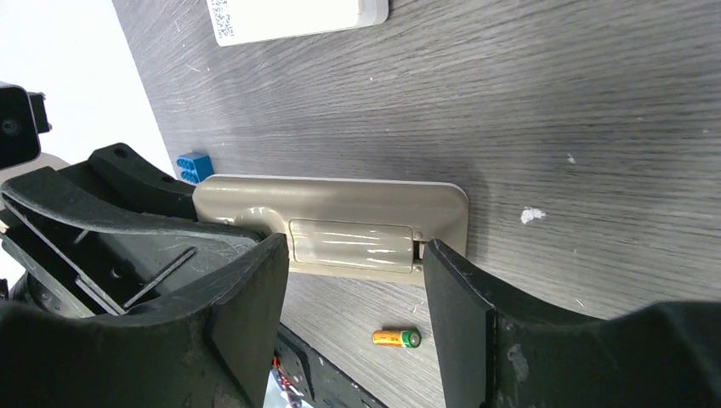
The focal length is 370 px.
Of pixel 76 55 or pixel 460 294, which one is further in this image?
pixel 76 55

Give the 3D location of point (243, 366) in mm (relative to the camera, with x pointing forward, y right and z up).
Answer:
(95, -31, -42)

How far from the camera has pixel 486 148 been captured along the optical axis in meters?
0.146

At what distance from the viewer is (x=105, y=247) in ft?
0.597

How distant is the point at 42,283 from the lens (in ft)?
0.642

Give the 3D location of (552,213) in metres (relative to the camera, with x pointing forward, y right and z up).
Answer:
(0.134, 0.070, -0.003)

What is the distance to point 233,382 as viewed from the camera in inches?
3.45

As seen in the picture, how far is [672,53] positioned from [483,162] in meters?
0.067

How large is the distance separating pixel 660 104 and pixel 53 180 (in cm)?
24.6

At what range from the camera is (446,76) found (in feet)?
0.485

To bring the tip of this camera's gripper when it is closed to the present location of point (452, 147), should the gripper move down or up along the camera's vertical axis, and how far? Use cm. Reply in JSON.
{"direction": "up", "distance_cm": 4.2}

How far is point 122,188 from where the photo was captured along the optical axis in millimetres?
210

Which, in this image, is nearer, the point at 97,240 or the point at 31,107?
the point at 97,240

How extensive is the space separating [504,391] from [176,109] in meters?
0.491

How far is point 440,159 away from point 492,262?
0.051 m

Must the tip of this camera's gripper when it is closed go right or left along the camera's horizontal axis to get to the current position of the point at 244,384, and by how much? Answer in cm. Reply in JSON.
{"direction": "left", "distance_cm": 2.8}

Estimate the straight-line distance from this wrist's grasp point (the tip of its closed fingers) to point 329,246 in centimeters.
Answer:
1.9

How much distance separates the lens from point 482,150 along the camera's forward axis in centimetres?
14.7

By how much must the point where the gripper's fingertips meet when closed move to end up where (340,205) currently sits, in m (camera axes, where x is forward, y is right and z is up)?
(0.010, -0.006, 0.017)

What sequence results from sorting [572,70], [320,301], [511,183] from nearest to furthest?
[572,70]
[511,183]
[320,301]

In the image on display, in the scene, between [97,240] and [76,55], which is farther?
[76,55]

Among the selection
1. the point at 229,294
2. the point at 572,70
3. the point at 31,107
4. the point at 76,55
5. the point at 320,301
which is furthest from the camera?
the point at 76,55

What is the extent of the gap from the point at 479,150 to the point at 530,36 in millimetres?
45

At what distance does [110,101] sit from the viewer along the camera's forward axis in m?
0.579

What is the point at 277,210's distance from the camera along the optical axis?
6.51 inches

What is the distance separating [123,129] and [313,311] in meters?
0.482

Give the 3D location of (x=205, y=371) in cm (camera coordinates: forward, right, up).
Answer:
(7.2, -3.1, -3.3)
